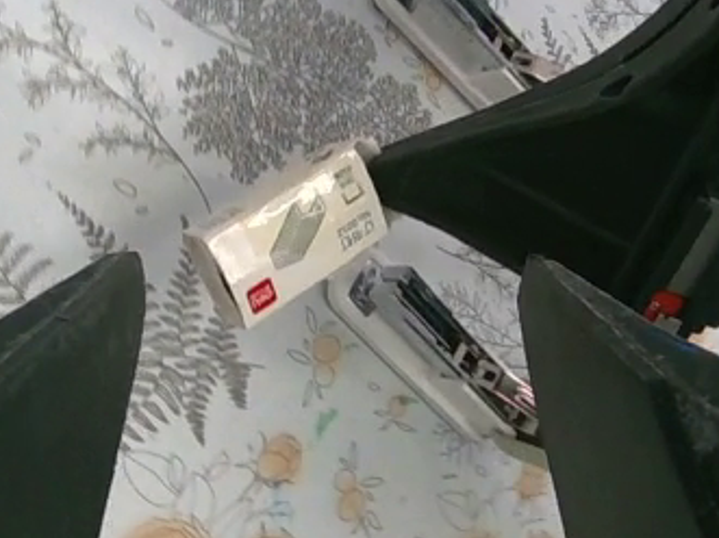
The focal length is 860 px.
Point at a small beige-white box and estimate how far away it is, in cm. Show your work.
Position in the image: (261, 254)
Edges: (207, 284), (373, 189)
Size in pixels = sqrt((373 - 207)**2 + (284 - 189)**2) = 191 px
True size ~ 5.5 cm
Distance from the camera = focal length * true size / size in pixels = 860 * 5.5 / 191 = 24.8 cm
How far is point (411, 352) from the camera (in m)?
0.336
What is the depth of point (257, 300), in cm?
23.1
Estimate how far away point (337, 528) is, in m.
0.320
